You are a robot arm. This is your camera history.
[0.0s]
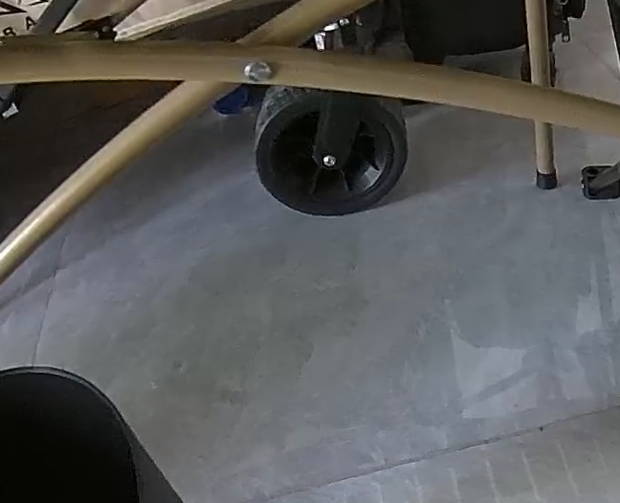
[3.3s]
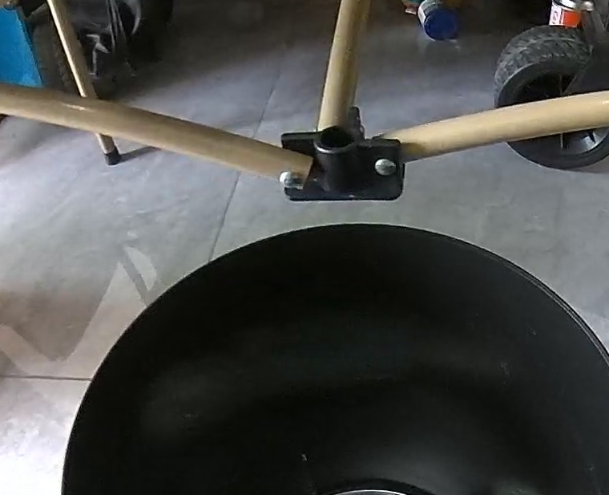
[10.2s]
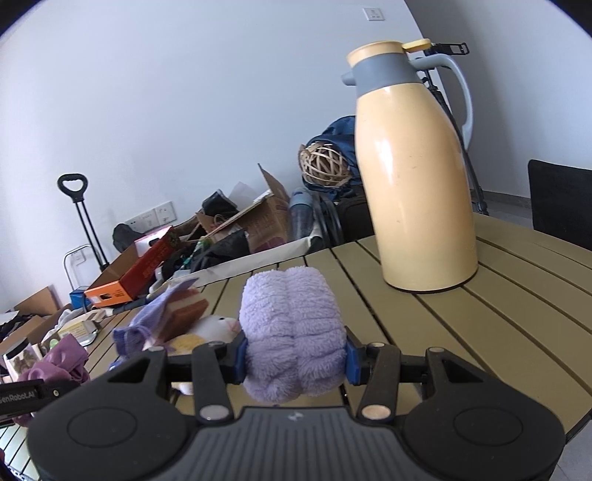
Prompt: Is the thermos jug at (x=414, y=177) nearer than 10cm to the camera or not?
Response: No

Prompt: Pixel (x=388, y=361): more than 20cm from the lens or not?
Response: No

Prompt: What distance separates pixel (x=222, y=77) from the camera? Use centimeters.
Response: 93.2

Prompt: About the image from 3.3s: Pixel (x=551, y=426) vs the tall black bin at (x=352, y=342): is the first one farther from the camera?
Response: No

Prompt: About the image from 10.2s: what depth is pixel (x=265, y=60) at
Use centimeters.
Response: 92.3

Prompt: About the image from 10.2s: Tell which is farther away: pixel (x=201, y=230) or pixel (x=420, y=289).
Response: pixel (x=201, y=230)

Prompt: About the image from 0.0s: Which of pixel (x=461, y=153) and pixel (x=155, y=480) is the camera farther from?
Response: pixel (x=461, y=153)

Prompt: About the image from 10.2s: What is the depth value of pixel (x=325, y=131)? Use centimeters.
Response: 95.0

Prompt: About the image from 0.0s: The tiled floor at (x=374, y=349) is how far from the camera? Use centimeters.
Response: 64.0

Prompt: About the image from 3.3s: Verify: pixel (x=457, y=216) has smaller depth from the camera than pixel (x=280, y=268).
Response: No

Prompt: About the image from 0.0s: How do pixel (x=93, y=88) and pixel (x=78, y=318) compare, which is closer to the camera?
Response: pixel (x=78, y=318)

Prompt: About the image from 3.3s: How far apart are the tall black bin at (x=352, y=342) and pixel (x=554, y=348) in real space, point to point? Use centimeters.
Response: 10.9

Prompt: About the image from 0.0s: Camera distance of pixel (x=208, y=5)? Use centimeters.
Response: 72.2

